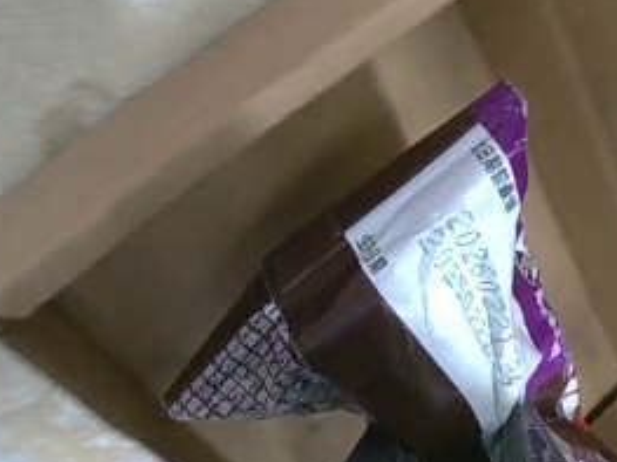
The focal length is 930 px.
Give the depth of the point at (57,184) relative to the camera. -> About 12.8 centimeters from the camera.
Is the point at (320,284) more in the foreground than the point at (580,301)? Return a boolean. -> true
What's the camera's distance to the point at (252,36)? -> About 13.2 centimeters from the camera.
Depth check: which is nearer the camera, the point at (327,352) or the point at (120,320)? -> The point at (327,352) is closer.
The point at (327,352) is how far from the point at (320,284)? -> 0.9 centimeters
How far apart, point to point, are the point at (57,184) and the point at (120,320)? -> Close to 3.1 centimeters.
